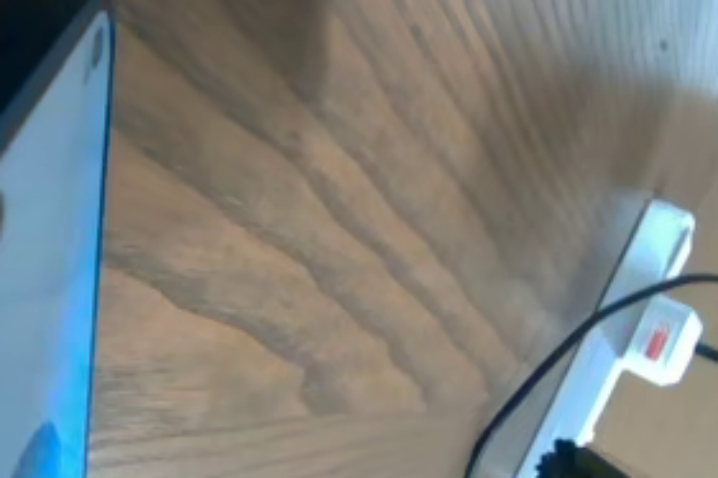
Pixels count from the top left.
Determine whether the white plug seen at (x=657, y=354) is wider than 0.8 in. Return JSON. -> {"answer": true}
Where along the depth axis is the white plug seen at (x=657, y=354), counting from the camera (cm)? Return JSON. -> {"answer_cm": 49.4}
